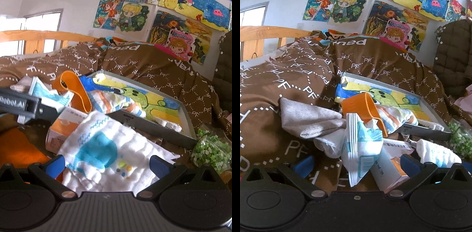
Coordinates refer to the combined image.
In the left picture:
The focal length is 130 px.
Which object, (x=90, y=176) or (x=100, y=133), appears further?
(x=100, y=133)

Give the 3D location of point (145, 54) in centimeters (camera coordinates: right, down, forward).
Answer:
(15.7, -32.5, 63.5)

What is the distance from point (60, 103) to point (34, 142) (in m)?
0.08

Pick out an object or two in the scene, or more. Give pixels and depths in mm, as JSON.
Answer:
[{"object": "grey tray", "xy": [155, 125], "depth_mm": 287}, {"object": "striped cloth", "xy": [116, 101], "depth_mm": 281}, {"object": "blue whale", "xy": [105, 148], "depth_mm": 159}]

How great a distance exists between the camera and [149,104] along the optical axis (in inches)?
17.66

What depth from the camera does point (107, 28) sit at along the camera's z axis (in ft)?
3.50

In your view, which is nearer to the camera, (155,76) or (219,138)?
(219,138)

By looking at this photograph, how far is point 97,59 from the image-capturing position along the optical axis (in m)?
0.59

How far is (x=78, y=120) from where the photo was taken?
20.7 cm

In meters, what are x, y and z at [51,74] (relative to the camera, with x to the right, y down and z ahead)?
(-0.183, -0.122, 0.333)

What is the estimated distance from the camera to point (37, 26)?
51.31 inches

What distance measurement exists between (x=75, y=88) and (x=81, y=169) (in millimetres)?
164

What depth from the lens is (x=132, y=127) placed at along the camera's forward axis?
0.31 meters

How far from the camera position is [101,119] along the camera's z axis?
0.18 m

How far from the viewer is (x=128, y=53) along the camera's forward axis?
2.117 ft

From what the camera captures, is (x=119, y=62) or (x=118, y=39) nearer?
(x=119, y=62)

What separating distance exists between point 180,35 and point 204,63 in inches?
12.29

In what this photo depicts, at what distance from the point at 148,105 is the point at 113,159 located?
0.32 meters
